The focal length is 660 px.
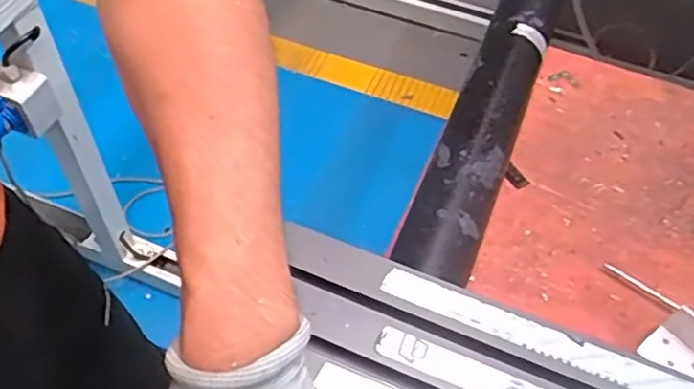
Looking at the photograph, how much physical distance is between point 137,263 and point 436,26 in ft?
3.594

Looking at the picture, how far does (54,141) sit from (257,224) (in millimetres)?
817

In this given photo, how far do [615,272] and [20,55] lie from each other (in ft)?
2.544

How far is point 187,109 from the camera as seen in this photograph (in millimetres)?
317

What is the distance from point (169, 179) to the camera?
0.324 m

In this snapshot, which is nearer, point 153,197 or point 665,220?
point 665,220

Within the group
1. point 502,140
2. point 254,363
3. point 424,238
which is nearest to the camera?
point 254,363

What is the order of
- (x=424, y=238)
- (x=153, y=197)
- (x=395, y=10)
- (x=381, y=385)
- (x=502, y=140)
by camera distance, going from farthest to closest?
(x=395, y=10), (x=153, y=197), (x=502, y=140), (x=424, y=238), (x=381, y=385)

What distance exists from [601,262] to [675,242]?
0.075m

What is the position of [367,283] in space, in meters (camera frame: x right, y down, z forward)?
(0.013, 0.063, 0.472)

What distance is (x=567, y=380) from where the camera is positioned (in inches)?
17.36

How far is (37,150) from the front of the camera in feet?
3.345

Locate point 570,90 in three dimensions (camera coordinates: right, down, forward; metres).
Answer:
(0.241, -0.114, 0.726)

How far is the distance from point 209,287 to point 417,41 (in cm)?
173.2

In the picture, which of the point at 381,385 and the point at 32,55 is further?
the point at 32,55

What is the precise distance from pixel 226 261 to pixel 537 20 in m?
0.479

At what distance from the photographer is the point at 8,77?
0.873 metres

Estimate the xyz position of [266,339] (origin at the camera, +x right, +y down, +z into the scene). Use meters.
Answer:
(-0.039, 0.069, 0.318)

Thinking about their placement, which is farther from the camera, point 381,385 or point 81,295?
point 81,295

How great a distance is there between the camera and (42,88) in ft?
2.931

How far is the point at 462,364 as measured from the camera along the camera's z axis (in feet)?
1.456

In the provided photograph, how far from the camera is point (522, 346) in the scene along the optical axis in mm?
452

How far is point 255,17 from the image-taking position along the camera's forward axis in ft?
1.099
